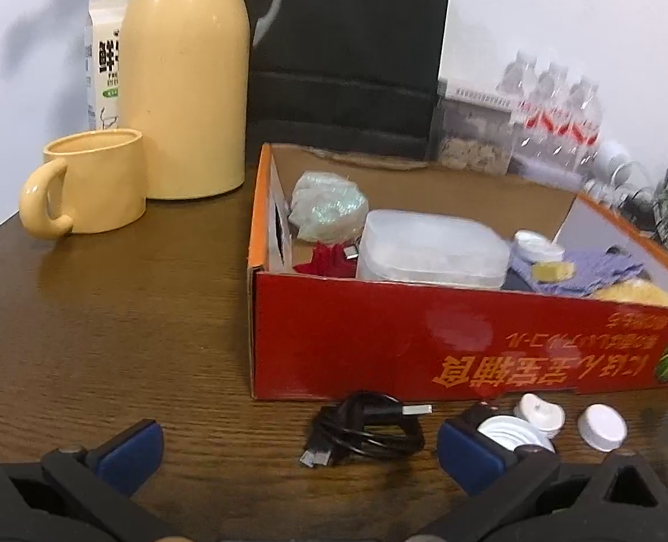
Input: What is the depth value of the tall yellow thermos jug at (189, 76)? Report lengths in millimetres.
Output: 361 mm
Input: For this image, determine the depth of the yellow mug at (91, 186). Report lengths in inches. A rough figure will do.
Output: 12 in
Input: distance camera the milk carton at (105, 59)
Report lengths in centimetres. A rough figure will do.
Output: 40 cm
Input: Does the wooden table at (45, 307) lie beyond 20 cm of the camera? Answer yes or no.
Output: yes
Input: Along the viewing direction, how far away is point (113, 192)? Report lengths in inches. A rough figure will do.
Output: 13 in
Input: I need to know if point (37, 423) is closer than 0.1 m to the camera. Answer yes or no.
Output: no
